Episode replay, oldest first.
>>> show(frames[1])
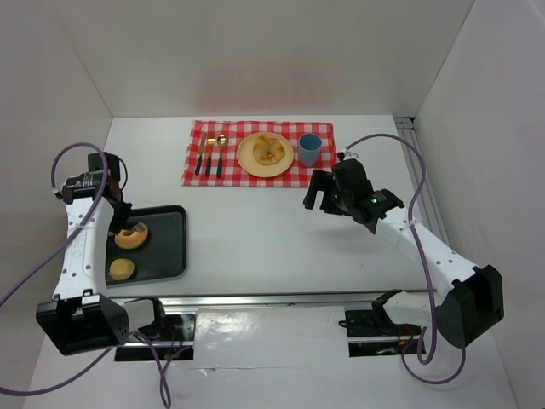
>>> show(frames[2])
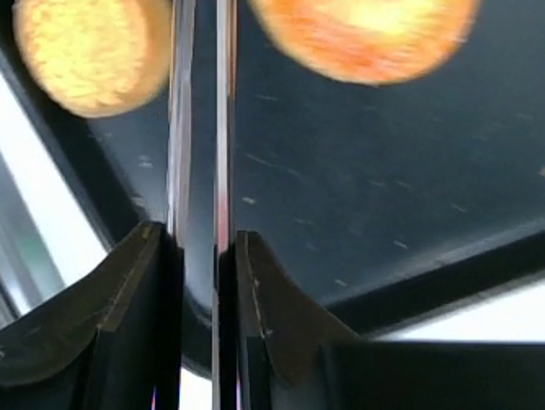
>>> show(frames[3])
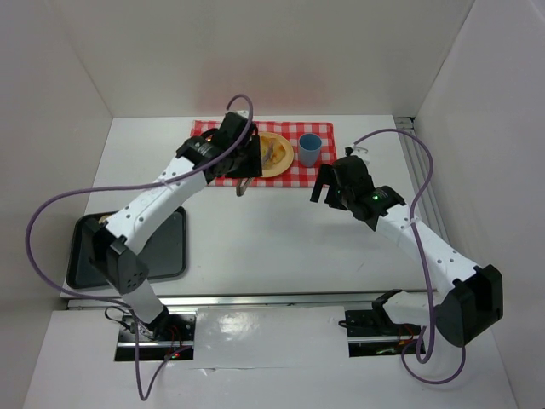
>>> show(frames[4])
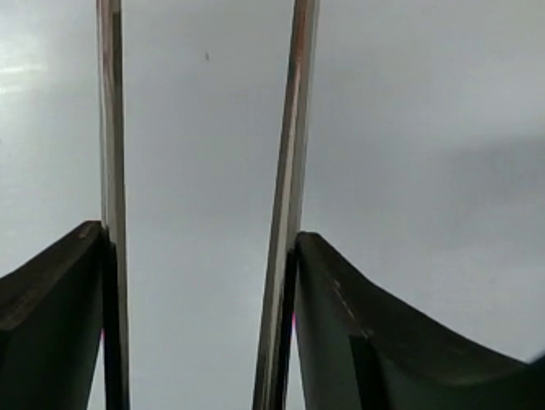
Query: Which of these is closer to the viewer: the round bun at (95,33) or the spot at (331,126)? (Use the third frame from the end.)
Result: round bun at (95,33)
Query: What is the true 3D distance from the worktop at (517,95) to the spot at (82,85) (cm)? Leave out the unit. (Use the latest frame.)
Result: 28.0
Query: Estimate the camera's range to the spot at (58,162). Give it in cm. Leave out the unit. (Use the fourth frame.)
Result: 35.1
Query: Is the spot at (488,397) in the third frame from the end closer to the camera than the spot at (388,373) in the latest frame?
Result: yep
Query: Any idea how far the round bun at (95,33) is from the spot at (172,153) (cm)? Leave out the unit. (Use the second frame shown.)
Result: 7.3
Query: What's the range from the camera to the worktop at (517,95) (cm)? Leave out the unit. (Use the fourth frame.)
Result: 43.1
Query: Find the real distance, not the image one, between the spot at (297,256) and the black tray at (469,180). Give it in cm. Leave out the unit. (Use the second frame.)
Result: 8.9
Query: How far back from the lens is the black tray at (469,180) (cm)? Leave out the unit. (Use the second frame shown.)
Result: 30.5
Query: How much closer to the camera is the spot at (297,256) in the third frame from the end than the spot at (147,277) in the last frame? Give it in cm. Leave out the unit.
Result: 6.1
